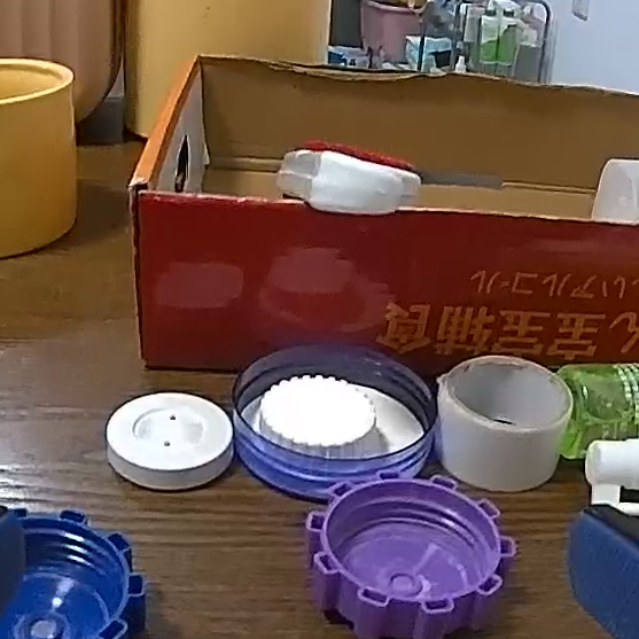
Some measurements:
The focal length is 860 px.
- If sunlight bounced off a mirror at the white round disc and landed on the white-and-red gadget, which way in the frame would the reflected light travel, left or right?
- Right
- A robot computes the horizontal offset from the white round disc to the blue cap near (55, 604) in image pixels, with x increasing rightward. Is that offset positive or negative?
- Negative
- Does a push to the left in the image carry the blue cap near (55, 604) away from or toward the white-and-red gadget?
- Away from
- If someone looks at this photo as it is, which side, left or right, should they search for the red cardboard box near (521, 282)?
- Right
